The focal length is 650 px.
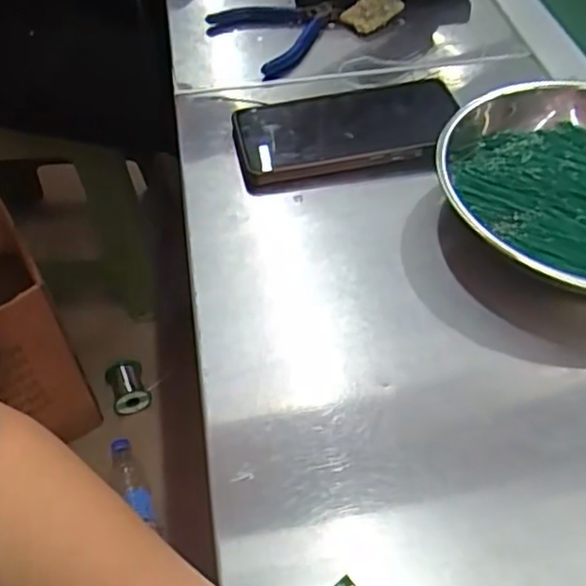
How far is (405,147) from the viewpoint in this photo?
0.460 meters

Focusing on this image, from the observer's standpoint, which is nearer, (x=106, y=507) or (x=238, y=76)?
(x=106, y=507)

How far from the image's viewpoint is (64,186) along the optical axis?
1.550 m

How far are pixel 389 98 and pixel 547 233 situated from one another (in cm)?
17.3

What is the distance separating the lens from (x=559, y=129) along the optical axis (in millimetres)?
475

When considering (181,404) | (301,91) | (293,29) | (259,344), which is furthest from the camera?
(181,404)

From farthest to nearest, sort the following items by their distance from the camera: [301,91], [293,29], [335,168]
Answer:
1. [293,29]
2. [301,91]
3. [335,168]

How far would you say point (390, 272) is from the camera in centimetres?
40.5

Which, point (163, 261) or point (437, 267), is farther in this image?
point (163, 261)

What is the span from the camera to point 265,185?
45.5 centimetres

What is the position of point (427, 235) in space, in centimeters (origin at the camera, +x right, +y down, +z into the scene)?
(8.7, -3.8, 43.0)

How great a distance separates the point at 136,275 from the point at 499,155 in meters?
0.924

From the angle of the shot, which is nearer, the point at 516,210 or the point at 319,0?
the point at 516,210

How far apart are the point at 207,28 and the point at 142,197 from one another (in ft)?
3.289

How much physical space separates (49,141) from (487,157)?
759mm

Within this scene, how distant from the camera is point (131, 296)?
1.265m

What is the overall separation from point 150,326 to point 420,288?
941 mm

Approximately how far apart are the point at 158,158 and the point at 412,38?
930 millimetres

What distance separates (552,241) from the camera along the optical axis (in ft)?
1.313

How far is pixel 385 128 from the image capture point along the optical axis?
0.474 metres

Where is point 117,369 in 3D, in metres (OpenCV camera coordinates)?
(-0.328, 0.141, 1.180)

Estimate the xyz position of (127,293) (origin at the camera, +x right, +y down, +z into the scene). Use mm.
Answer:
(-330, -1, 1262)

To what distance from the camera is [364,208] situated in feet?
1.432
